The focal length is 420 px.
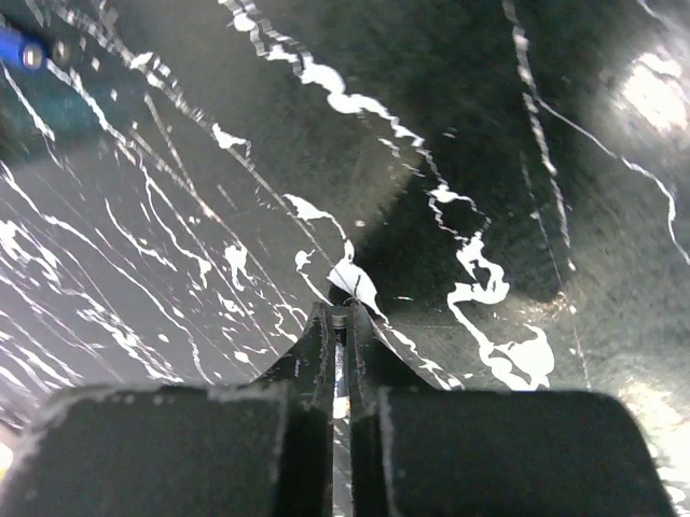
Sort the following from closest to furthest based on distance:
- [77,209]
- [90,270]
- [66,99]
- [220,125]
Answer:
[220,125], [66,99], [77,209], [90,270]

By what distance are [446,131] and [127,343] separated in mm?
206

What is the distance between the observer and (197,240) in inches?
6.51

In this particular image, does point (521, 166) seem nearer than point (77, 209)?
Yes

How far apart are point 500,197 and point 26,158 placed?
196 mm

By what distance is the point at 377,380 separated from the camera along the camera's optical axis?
8.3cm

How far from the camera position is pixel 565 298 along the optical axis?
11.8 cm

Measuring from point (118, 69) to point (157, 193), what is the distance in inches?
1.72

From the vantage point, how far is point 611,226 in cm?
10.3

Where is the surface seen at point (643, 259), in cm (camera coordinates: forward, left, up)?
(10.5, -7.4, 0.1)

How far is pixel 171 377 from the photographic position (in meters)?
0.23

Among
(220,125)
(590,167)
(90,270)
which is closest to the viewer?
(590,167)

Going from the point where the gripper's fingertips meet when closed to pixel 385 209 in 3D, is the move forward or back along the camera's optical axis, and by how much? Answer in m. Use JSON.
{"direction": "back", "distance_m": 0.023}

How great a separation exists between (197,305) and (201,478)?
16.5 cm

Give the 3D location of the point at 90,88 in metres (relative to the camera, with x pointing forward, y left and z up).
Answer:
(0.147, 0.091, 0.061)

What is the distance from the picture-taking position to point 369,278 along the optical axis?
0.14 metres

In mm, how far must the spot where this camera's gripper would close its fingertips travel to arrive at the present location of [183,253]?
74

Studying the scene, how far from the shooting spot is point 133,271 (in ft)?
0.64

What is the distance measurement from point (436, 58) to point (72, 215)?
0.570 feet

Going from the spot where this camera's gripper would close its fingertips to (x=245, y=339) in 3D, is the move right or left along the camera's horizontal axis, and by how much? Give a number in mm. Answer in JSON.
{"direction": "left", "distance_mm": 44}

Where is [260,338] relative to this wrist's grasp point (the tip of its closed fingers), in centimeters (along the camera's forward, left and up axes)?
(3.3, 3.6, -1.3)

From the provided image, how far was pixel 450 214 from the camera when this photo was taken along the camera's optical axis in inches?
4.67

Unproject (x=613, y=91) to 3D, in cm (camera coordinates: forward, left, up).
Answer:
(8.9, -5.7, 3.7)

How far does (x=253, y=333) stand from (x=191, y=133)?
0.09 metres

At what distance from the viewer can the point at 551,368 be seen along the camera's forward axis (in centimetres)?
13.2

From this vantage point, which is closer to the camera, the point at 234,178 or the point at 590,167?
the point at 590,167
